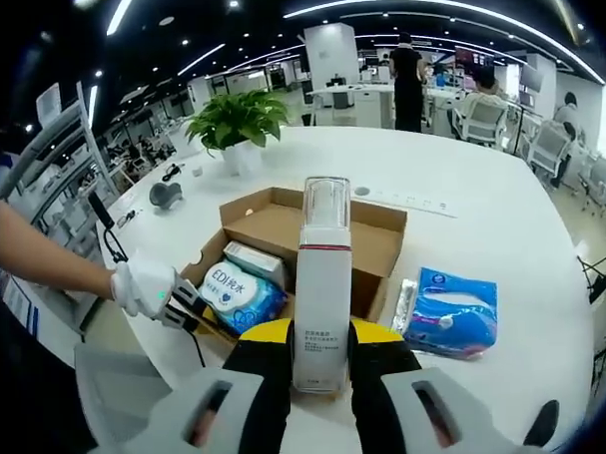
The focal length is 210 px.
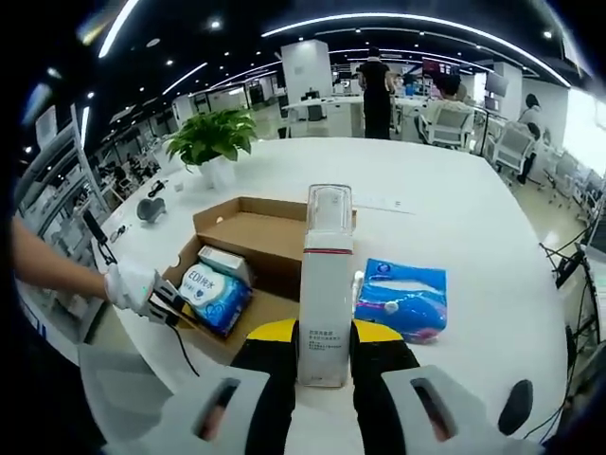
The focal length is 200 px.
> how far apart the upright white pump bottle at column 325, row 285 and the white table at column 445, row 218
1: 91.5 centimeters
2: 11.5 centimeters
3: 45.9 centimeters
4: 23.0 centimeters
3
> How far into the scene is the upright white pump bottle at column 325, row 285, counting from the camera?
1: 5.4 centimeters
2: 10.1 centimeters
2
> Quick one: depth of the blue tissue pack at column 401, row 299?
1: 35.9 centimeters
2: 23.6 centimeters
2
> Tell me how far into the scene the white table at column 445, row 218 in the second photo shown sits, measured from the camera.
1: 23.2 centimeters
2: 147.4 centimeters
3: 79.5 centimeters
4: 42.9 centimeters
4
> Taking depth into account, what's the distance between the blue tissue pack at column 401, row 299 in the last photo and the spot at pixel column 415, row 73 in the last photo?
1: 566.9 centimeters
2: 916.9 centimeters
1
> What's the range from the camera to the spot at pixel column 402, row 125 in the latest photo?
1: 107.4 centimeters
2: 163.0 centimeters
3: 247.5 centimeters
3
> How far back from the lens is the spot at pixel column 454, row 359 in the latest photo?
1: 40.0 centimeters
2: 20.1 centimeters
2
